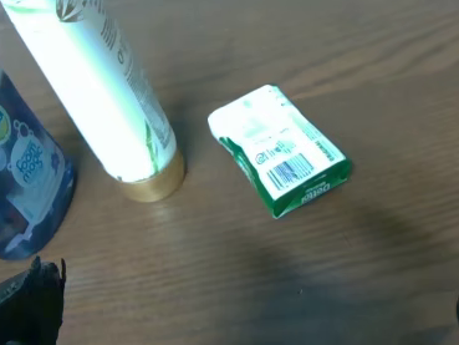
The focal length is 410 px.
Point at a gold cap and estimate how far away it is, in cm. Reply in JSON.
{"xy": [151, 189], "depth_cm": 25.8}
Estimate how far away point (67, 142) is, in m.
0.32
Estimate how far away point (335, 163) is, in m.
0.23
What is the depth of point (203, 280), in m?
0.23
